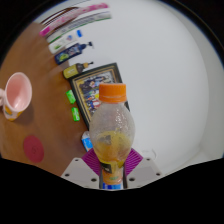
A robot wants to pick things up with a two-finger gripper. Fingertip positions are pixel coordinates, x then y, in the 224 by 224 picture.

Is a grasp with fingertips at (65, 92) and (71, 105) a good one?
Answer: No

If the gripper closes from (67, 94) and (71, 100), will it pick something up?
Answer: No

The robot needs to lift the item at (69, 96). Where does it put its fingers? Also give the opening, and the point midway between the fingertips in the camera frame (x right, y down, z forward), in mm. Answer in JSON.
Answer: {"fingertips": [[66, 90], [72, 103]], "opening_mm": 90, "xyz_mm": [-268, -89, 496]}

